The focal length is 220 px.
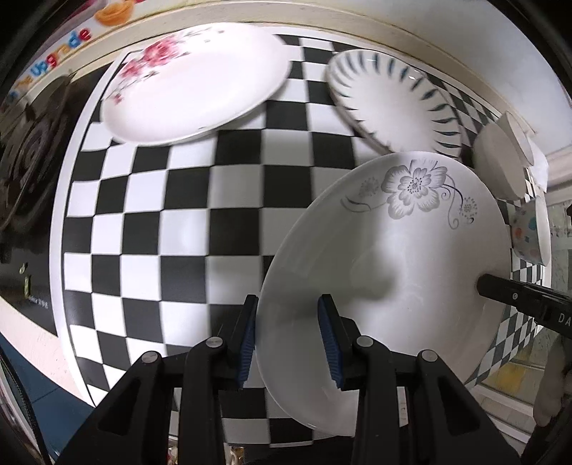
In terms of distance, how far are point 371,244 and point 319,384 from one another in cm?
10.6

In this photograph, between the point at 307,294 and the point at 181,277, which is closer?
the point at 307,294

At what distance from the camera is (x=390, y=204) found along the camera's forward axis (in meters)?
0.128

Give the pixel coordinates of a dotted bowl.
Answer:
(528, 233)

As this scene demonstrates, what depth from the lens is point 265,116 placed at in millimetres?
271

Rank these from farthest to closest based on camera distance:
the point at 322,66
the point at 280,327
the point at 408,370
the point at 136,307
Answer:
the point at 322,66 → the point at 136,307 → the point at 280,327 → the point at 408,370

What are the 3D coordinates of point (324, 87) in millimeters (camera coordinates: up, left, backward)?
(247, -62, -287)

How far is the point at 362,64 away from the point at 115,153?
1.376 feet

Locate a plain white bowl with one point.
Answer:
[501, 164]

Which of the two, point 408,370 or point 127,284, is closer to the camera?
point 408,370

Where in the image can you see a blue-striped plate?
(390, 103)

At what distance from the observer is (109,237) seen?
23.4cm

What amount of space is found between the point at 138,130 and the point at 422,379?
39.1 centimetres

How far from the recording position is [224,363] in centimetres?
7.3

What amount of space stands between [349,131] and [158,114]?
29.4cm

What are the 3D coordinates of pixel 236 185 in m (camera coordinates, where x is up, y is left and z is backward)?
(0.069, 0.062, -0.260)

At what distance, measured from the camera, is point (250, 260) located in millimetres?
255

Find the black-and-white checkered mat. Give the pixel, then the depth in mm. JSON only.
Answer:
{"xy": [186, 222], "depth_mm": 250}

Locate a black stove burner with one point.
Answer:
(32,161)

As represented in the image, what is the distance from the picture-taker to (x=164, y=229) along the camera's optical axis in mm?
245

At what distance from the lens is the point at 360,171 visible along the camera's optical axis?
0.365ft

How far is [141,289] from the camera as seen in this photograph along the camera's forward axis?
23.5 centimetres

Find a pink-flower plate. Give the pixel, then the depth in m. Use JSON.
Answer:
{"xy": [193, 82], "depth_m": 0.261}
